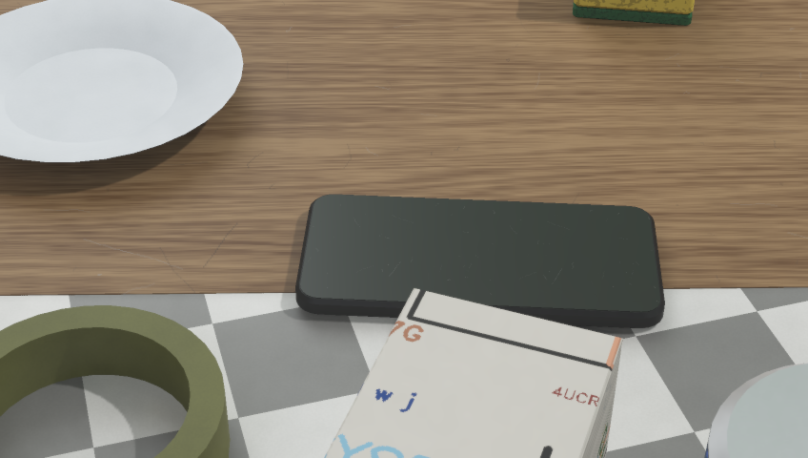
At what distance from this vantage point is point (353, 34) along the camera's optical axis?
710 millimetres

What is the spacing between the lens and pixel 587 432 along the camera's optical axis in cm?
37.7

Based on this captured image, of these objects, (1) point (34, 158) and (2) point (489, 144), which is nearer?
(1) point (34, 158)

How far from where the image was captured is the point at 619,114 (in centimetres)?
65.7

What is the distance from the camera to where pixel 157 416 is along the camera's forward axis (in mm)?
505

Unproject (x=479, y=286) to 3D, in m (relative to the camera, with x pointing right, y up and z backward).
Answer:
(0.030, -0.023, -0.548)

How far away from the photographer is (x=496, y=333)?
40.7 centimetres

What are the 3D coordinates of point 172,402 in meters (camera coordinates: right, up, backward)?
(-0.084, -0.063, -0.511)

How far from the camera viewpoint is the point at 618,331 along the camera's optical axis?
0.542 metres

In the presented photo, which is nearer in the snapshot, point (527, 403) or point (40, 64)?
point (527, 403)

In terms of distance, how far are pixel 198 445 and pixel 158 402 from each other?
5.3 centimetres

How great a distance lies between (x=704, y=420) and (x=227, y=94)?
26.4 cm

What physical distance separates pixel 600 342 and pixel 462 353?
0.040 metres

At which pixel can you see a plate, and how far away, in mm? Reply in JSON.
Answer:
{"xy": [109, 76], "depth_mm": 671}

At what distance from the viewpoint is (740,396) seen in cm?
36.3

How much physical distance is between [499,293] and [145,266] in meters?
0.144

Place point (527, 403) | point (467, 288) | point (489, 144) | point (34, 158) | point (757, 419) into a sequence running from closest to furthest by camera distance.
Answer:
point (757, 419) < point (527, 403) < point (467, 288) < point (34, 158) < point (489, 144)

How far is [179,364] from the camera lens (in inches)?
19.42
